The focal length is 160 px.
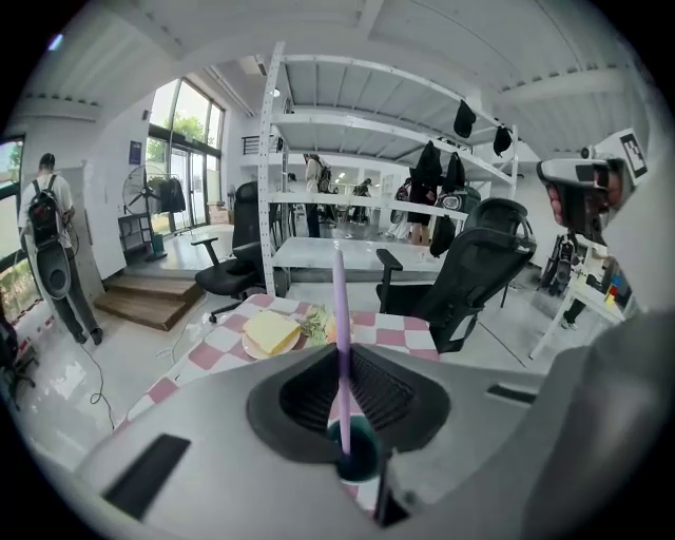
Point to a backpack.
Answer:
[51, 248]

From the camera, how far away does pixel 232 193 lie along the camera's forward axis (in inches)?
191.82

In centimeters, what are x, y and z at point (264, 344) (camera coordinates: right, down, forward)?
(-17.4, 17.7, 32.1)

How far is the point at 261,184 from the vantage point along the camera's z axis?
711 mm

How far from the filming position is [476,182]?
131.5 cm

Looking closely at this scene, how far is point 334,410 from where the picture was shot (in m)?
0.234

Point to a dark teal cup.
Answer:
(359, 456)

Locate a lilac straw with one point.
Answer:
(340, 306)

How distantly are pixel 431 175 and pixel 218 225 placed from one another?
5.482 meters

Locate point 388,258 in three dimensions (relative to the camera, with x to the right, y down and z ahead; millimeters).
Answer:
(255, -43, 822)

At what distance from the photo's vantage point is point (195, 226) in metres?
3.568

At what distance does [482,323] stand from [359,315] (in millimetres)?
1793

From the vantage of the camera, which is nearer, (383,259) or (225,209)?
(383,259)

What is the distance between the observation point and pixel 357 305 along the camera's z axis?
1366 millimetres

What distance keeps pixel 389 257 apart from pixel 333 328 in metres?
0.609

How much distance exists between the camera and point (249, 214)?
121.4 cm

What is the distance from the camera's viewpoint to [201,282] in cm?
93.2

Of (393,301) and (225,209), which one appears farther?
(225,209)

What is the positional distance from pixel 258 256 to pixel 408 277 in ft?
5.128

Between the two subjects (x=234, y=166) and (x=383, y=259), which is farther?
(x=234, y=166)
